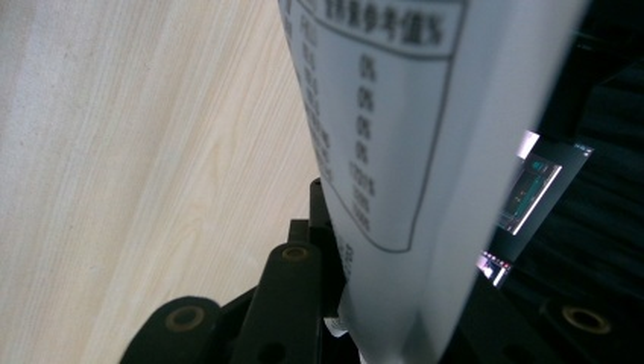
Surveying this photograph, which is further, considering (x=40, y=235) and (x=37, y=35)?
(x=40, y=235)

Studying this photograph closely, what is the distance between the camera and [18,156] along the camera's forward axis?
0.504ft

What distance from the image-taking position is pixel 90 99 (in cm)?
16.7

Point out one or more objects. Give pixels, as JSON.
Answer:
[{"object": "packet", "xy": [395, 152]}]

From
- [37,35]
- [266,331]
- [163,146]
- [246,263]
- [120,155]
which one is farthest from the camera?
[246,263]

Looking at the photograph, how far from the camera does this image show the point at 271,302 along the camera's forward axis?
62mm

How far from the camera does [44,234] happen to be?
18.1 cm

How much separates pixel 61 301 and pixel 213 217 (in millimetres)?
125

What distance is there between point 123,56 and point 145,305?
0.213 meters

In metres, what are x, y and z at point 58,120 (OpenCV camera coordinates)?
(-0.128, -0.030, 0.160)

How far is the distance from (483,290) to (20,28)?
0.615ft

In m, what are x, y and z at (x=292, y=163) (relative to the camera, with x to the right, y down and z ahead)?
(-0.034, -0.022, 0.389)

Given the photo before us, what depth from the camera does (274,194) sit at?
1.284 feet

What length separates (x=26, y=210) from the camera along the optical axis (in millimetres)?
167

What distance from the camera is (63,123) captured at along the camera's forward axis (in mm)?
162

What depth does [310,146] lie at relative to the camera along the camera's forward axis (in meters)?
0.412

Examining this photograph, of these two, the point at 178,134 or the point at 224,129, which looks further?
the point at 224,129

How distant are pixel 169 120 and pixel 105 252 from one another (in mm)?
100
